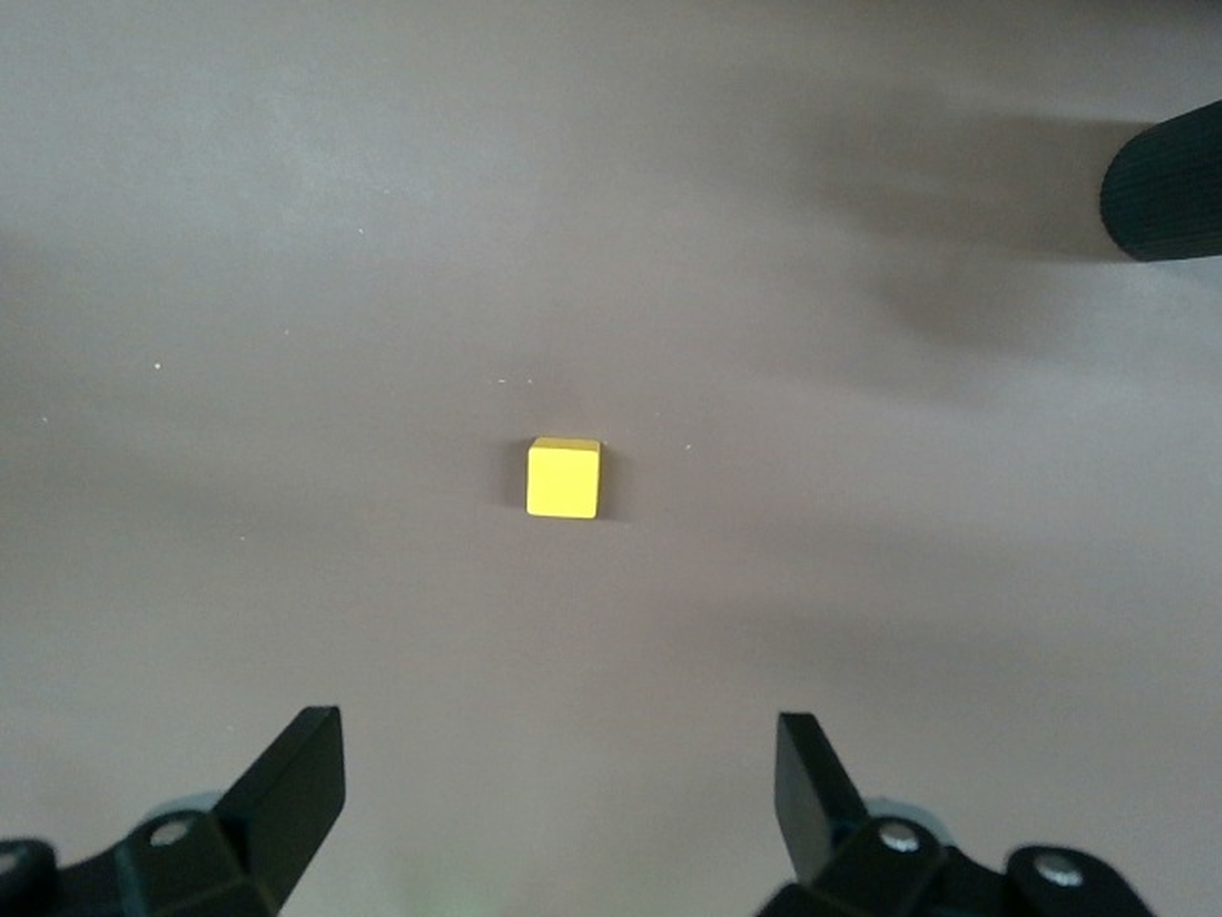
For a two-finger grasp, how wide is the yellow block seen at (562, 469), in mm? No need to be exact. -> 50 mm
